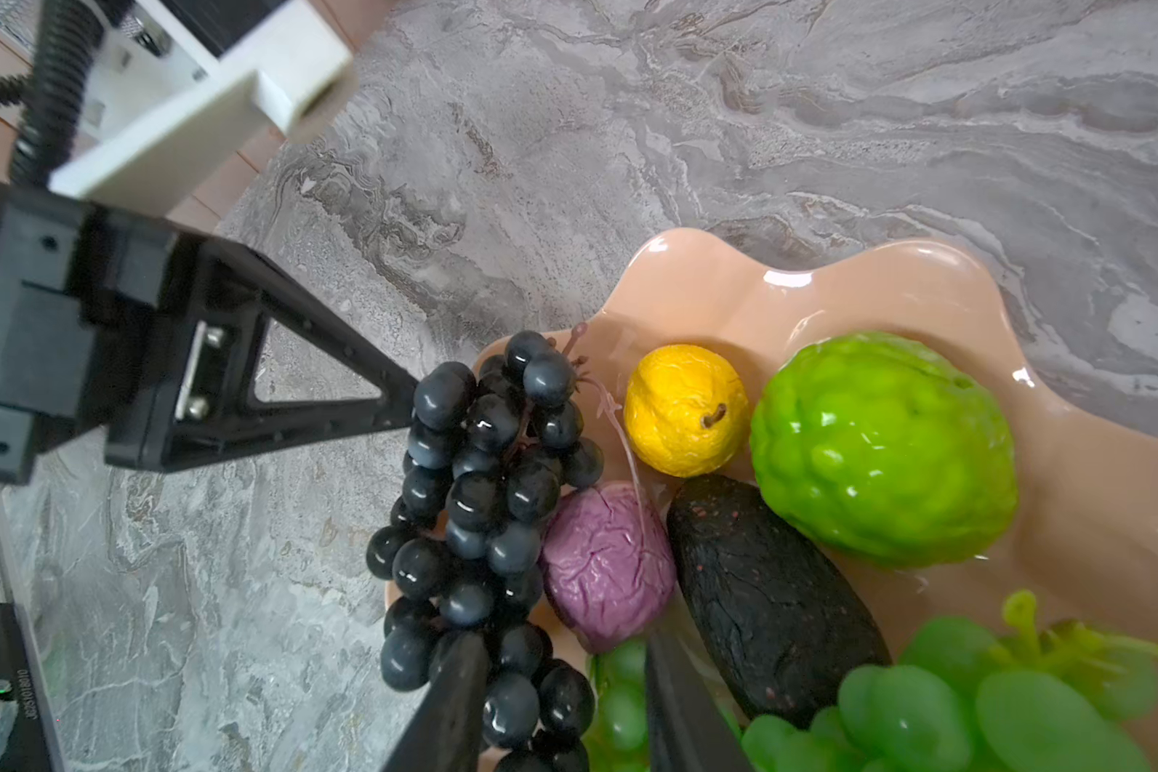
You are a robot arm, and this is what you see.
So that the arms' paths don't cross, which object should the left-hand arm in the image handle, the bumpy green ball or the small yellow fruit at [686, 395]? Answer in JSON.
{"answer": "the small yellow fruit"}
Consider two statements: the bumpy green ball is to the right of the small yellow fruit at [686, 395], and the bumpy green ball is to the left of the small yellow fruit at [686, 395]. Which statement holds, the second claim or the first claim? Answer in JSON.
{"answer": "the first claim"}
If you were moving the dark avocado instead, would you move it right or left, as the camera sees it, to put it dead centre? Answer in JSON.
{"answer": "left"}
